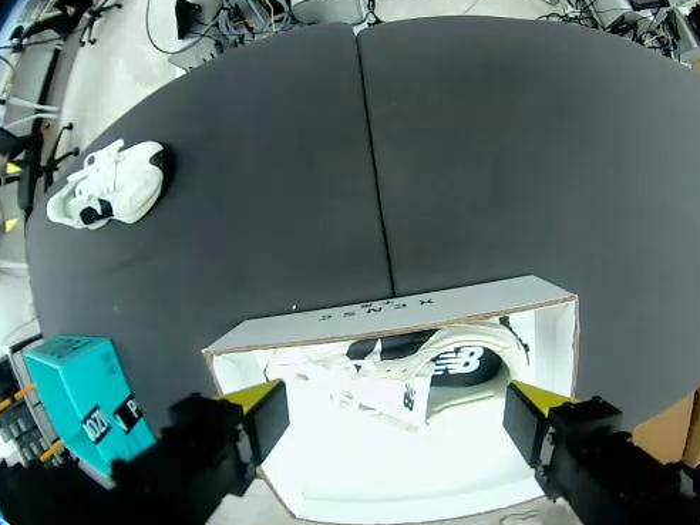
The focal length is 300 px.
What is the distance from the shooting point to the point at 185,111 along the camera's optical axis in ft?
1.194

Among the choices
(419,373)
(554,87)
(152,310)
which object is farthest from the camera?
(152,310)

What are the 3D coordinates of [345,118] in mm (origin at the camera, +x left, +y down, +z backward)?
(10, -170, -327)

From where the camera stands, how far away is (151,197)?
0.359m

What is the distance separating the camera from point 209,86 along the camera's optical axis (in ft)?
1.155

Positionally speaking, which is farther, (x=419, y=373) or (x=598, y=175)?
(x=598, y=175)

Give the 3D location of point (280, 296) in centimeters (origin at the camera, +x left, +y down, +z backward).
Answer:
(8.7, 4.2, -36.9)

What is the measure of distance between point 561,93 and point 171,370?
2.376 ft

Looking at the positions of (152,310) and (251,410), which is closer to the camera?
(251,410)

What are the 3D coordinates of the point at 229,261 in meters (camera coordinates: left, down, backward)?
(0.160, -0.004, -0.377)

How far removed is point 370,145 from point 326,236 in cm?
11.7

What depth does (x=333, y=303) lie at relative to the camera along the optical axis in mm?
358

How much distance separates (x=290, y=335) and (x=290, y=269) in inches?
3.88

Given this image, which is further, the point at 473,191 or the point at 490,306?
the point at 473,191

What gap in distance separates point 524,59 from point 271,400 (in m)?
0.437

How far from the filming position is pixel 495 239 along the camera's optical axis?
314 millimetres

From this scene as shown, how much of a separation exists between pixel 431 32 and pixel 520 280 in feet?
1.093

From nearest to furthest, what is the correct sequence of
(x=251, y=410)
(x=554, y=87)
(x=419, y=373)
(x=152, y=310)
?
(x=251, y=410)
(x=419, y=373)
(x=554, y=87)
(x=152, y=310)

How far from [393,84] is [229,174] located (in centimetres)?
23.2

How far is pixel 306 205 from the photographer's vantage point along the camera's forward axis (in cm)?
34.8

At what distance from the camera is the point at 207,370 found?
41.2cm

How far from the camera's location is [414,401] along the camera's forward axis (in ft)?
0.740

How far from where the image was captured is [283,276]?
0.365 m
